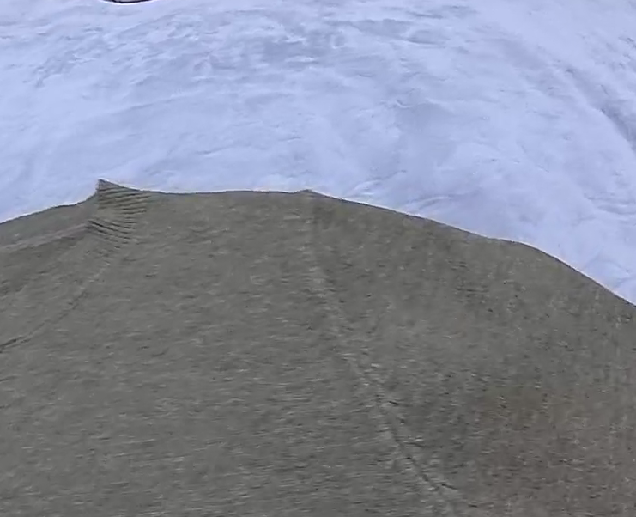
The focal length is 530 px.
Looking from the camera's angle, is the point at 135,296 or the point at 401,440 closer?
the point at 401,440

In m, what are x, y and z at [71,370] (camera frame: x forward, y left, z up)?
(0.189, 0.097, -0.039)

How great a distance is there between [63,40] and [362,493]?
47.7cm

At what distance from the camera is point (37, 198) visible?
0.887 ft

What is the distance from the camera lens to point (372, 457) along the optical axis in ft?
0.520

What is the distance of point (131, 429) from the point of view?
169mm

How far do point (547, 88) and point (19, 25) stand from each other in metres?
0.532

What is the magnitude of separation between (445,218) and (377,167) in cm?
4.7

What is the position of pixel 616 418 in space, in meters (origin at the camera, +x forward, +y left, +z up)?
(0.175, -0.116, -0.056)

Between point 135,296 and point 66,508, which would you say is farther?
point 135,296

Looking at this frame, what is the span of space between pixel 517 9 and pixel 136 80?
1.138 feet

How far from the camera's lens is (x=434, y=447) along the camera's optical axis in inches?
6.37

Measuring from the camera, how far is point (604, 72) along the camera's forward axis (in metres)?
0.363

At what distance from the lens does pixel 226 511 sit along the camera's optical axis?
14.8 cm

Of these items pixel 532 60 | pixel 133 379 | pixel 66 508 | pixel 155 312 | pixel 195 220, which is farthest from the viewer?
pixel 532 60

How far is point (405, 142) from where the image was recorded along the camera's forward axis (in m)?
0.286

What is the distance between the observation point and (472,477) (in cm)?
15.7

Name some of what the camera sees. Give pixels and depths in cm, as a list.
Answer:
- bed (379,101): 31.2 cm
